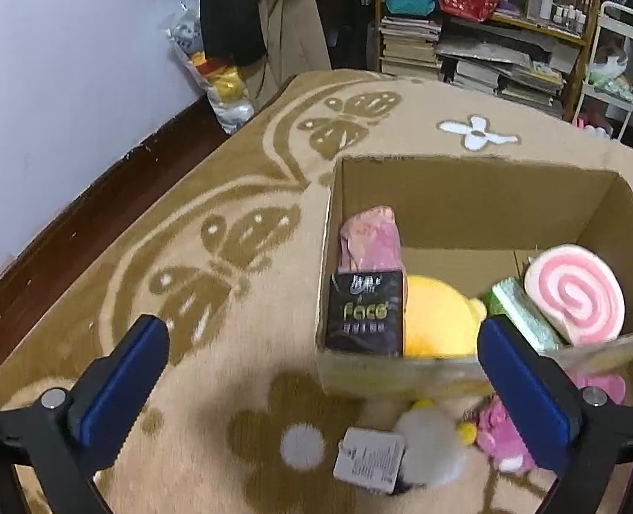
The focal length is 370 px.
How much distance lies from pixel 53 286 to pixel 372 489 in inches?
42.66

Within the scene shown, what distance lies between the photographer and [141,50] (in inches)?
36.63

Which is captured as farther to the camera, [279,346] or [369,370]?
[279,346]

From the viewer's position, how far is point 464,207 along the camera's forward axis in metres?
0.283

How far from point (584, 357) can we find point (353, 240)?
18.5 cm

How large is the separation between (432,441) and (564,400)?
15.8cm

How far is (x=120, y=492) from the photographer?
8.30 inches

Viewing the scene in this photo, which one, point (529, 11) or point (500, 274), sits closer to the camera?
point (500, 274)

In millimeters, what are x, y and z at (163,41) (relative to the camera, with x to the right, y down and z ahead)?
(-507, -682, 979)

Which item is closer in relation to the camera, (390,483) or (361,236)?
(390,483)

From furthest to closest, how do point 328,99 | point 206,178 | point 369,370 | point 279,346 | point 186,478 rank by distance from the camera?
point 328,99 > point 206,178 > point 279,346 > point 186,478 > point 369,370

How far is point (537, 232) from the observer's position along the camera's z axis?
29.8cm

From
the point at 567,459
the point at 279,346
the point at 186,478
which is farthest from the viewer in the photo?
the point at 279,346

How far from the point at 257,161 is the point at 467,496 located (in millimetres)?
425

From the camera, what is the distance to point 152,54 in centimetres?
97.2

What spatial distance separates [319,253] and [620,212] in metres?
0.274

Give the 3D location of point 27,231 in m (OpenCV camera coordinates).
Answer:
(-0.856, -0.045, 0.849)

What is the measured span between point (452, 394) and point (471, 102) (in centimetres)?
45.5

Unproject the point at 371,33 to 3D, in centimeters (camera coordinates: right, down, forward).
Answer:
(18.0, -72.2, 104.0)

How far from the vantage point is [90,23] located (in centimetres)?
73.4

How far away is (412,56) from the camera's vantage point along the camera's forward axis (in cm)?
102.4

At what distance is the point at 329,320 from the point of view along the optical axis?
0.225 metres

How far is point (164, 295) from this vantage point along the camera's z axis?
1.108 ft
